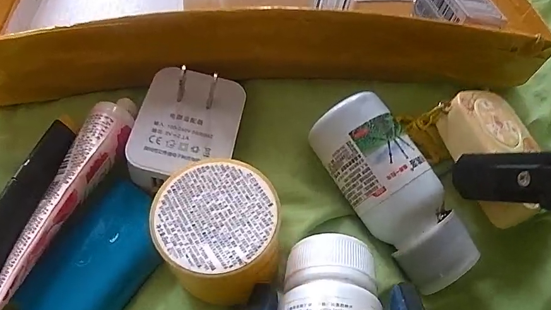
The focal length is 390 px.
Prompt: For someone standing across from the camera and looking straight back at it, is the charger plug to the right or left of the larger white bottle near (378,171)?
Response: right

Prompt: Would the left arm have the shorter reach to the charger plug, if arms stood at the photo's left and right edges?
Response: yes

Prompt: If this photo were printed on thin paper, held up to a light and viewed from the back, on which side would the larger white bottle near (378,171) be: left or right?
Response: left

